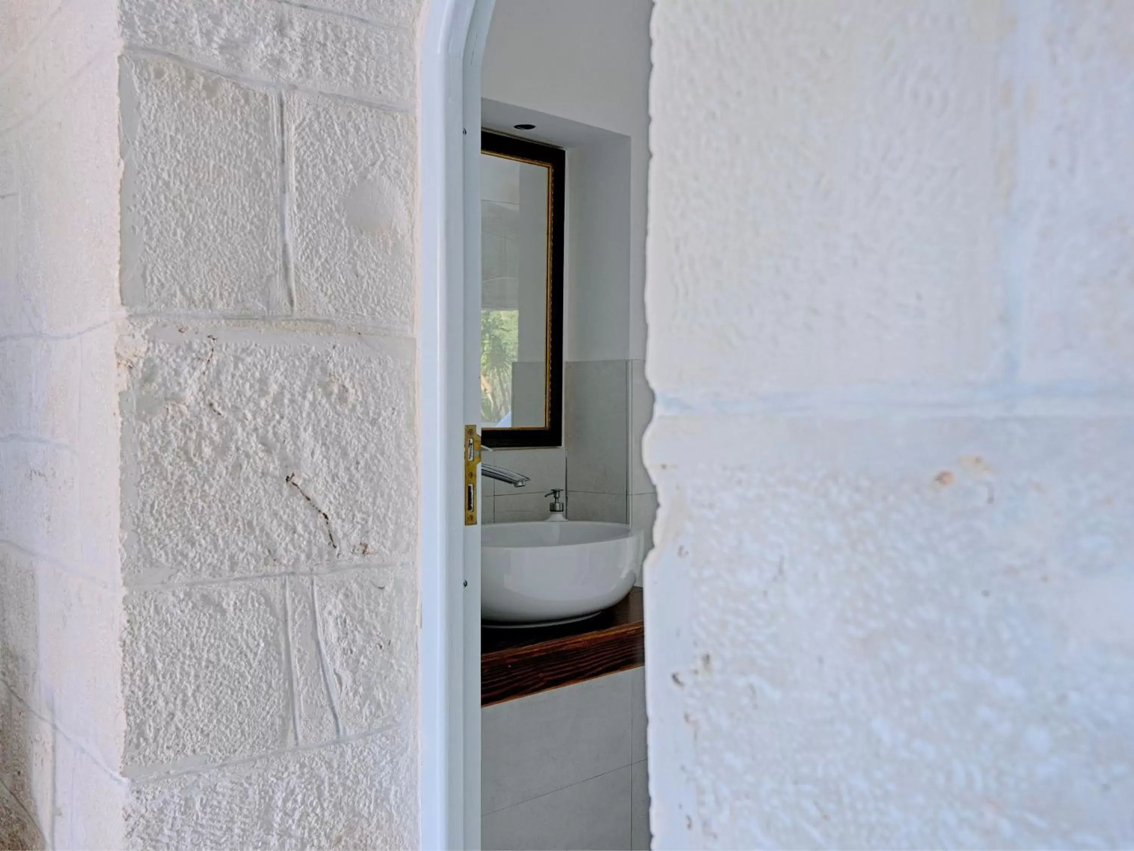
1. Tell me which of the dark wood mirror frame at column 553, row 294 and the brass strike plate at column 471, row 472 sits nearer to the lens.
brass strike plate
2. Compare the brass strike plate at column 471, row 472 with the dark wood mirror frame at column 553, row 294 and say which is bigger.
dark wood mirror frame
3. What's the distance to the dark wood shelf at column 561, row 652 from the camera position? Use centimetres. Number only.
344
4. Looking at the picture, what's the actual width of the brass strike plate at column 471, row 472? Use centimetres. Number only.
2
